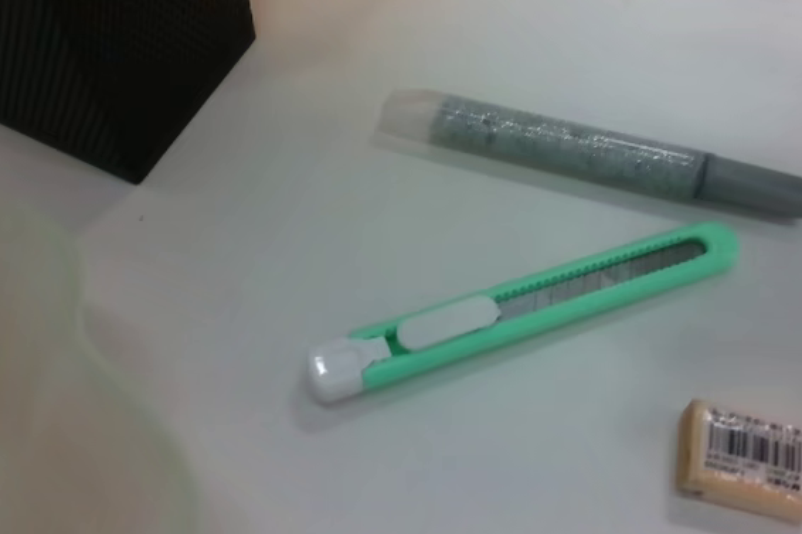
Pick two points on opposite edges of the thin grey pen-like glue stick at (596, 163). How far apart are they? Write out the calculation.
Actual size: about 1.6 cm
Opposite edges: (593, 181), (604, 131)
Size in pixels = sqrt((604 - 593)^2 + (181 - 131)^2) = 51 px
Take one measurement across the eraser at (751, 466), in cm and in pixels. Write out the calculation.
Actual size: about 2.2 cm
Opposite edges: (741, 508), (763, 419)
Size in pixels = sqrt((763 - 741)^2 + (508 - 419)^2) = 92 px
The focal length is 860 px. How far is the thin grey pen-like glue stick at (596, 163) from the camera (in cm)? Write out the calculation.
Depth = focal length * actual size / size in pixels = 860 * 1.6 / 51 = 27.0 cm
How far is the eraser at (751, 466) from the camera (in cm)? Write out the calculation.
Depth = focal length * actual size / size in pixels = 860 * 2.2 / 92 = 20.6 cm
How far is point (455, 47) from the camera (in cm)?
29.9
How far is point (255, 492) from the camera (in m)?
0.219
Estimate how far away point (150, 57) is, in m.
0.248
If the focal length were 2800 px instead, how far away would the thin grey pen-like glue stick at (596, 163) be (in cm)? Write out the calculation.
Depth = focal length * actual size / size in pixels = 2800 * 1.6 / 51 = 87.8 cm
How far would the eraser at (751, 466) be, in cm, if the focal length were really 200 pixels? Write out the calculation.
Depth = focal length * actual size / size in pixels = 200 * 2.2 / 92 = 4.8 cm
